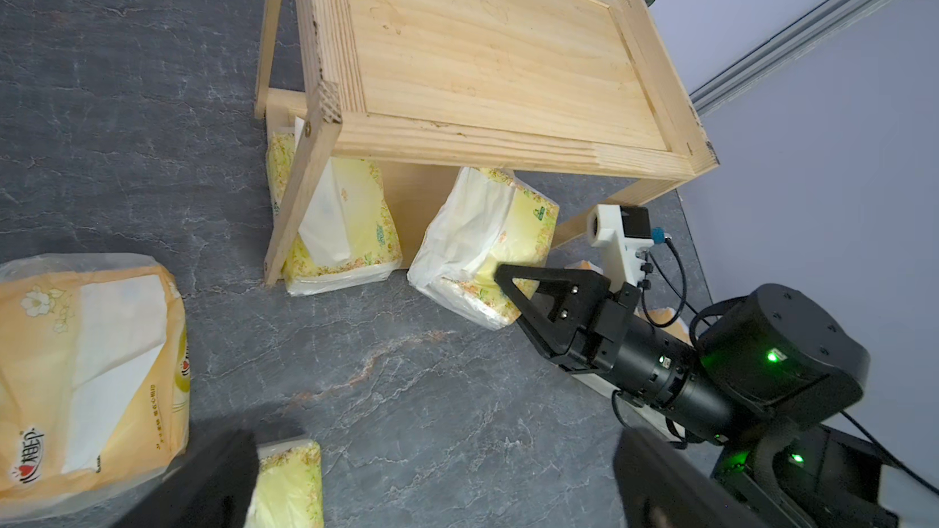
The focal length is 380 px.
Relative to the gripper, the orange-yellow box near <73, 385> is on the left.
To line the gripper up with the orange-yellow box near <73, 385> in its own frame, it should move 8.7 inches to the left and 3.9 inches down.
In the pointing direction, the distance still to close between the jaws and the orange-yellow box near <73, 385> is 4.3 inches.
